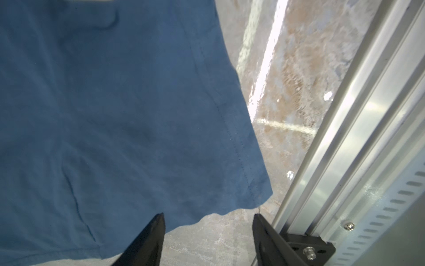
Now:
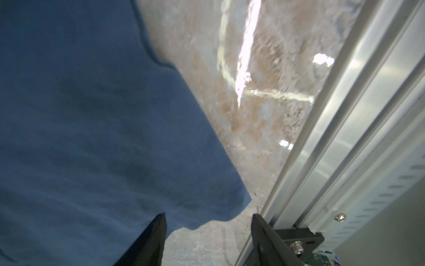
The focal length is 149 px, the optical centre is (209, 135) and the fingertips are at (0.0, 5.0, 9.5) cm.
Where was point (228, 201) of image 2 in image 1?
[255, 190]
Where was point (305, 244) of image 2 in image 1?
[317, 252]
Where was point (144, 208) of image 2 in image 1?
[191, 187]
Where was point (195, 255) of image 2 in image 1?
[215, 249]
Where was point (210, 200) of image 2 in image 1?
[241, 187]
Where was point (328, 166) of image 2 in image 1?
[336, 173]
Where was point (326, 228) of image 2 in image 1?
[337, 239]
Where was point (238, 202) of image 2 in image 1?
[262, 192]
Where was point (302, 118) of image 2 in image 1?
[314, 129]
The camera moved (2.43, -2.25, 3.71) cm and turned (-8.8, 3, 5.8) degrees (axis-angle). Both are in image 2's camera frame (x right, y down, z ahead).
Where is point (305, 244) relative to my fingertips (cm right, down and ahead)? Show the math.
In image 1: (317, 252)
Lens distortion: small
Corrected for the turn = (317, 252) rotated by (8.8, -3, -5.8) degrees = (305, 206)
Parallax in y = 206 - 244 = -38 px
Pixels from centre = 206 - 135 = 71 px
Depth = (focal length * move down - pixels from centre * move ahead) / parallax = (149 * (-2.25) - 71 * 3.71) / (-38) = (-335.25 - 263.41) / (-38) = -598.66 / (-38) = 15.8 cm
Right of the camera ≈ 10.3 cm
Down from the camera ≈ 10.9 cm
Offset = (right, down, depth) - fingertips = (10.3, 10.9, 15.8) - (0.0, 5.0, 9.5) = (10.3, 5.9, 6.3) cm
Between the fingers? no
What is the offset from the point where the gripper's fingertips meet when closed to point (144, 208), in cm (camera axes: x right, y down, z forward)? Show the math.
In image 1: (191, 187)
Lens distortion: small
Corrected for the turn = (191, 187) rotated by (8.8, -3, -5.8) degrees = (188, 165)
Parallax in x = 188 - 144 = 44 px
Pixels from centre = 188 - 209 = -21 px
Depth = (focal length * move right - pixels from centre * move ahead) / parallax = (149 * 2.43 - (-21) * 3.71) / 44 = (362.07 - (-77.91)) / 44 = 439.98 / 44 = 10.0 cm
Right of the camera ≈ -4.4 cm
Down from the camera ≈ 4.6 cm
Offset = (right, down, depth) - fingertips = (-4.4, 4.6, 10.0) - (0.0, 5.0, 9.5) = (-4.4, -0.4, 0.5) cm
Between the fingers? maybe
